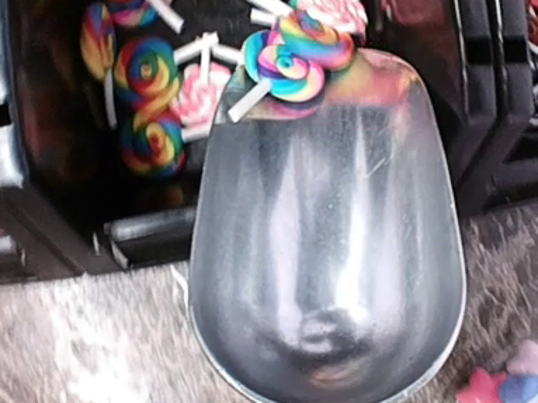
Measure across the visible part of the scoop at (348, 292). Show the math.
Real size: about 5.7 cm
Opposite edges: (192, 319), (464, 273)
Size in pixels = sqrt((464 - 192)^2 + (319 - 273)^2) = 276 px
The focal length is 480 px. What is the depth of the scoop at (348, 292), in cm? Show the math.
Distance from the camera = focal length * real size / size in pixels = 480 * 5.7 / 276 = 9.9 cm
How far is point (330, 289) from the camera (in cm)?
9.9
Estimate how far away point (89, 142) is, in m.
0.136
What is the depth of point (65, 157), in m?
0.115
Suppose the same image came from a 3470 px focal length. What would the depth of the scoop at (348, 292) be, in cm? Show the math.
Distance from the camera = focal length * real size / size in pixels = 3470 * 5.7 / 276 = 71.7 cm
